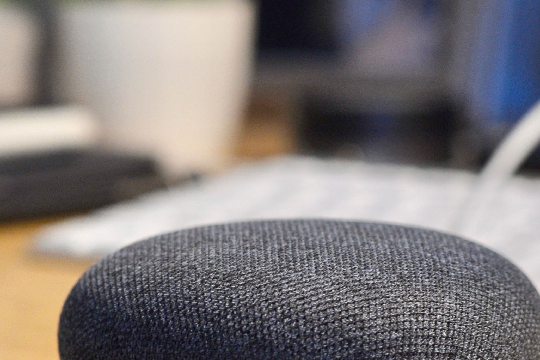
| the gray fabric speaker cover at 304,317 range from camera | 37.4 centimeters |
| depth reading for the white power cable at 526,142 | 54.9 centimeters |
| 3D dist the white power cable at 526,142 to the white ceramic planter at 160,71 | 23.3 centimeters |
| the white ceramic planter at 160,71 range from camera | 74.6 centimeters |
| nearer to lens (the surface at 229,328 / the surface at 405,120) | the surface at 229,328 |
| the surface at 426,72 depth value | 79.5 centimeters |
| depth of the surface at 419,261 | 39.2 centimeters |
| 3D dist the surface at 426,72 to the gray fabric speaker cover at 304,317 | 43.1 centimeters |
